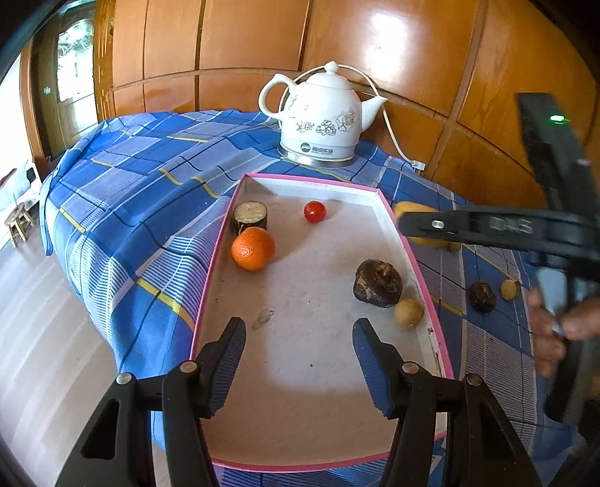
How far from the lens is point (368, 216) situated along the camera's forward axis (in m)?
0.298

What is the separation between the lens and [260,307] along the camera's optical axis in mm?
189

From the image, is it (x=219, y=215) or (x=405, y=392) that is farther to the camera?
(x=219, y=215)

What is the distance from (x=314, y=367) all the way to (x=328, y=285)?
0.263ft

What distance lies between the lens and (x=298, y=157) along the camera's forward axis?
0.386m

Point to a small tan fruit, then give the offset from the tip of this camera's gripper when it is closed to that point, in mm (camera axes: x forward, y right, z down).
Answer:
(408, 313), offset (47, 95, 10)

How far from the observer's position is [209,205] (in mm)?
278

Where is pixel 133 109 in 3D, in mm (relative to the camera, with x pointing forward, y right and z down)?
(720, -803, -742)

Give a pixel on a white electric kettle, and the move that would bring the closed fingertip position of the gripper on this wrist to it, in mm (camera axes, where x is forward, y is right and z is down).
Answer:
[323, 120], offset (195, 41, -267)

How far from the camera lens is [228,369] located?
8.4 centimetres

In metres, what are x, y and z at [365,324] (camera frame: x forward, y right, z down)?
(0.104, 0.032, 0.030)

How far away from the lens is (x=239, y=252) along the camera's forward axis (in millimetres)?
189

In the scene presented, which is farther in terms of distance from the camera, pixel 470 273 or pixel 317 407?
pixel 470 273

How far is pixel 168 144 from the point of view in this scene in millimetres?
415

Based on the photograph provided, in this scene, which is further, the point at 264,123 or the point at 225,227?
the point at 264,123

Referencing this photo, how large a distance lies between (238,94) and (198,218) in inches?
21.45

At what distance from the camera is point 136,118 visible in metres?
0.519

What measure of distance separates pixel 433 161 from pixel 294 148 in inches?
13.70

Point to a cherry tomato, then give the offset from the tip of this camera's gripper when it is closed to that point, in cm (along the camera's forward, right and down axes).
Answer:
(314, 211), offset (12.7, 1.9, -9.1)

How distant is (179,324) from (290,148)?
0.354 metres

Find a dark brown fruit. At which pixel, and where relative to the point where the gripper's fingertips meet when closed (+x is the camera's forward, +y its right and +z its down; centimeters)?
[377,284], offset (6.1, 6.9, -1.5)
